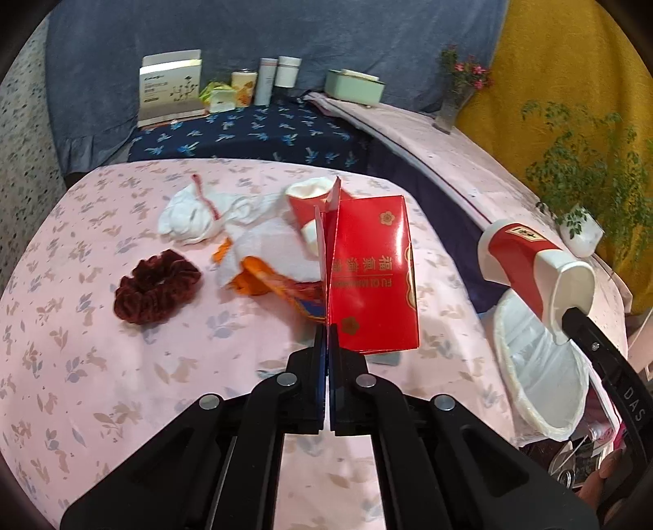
**Question:** Does the surface at [311, 447] or the surface at [214, 219] sit farther from the camera? Reply in plain English.
**Answer:** That's the surface at [214, 219].

**Question:** Which of the surface at [283, 343] and the surface at [457, 334] is at the greater distance from the camera? Reply in plain English.
**Answer:** The surface at [457, 334] is further away.

**Question:** Compare the surface at [416, 139] with the surface at [396, 237]: which one is closer to the camera? Reply in plain English.
**Answer:** Closer: the surface at [396, 237]

